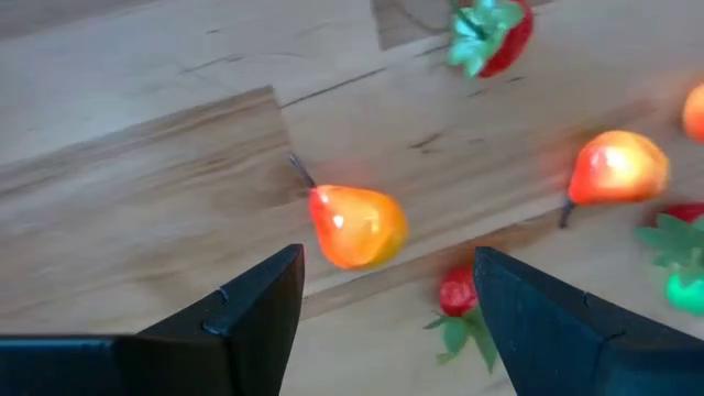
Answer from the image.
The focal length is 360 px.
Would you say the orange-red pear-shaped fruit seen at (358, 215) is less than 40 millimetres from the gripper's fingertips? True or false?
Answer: true
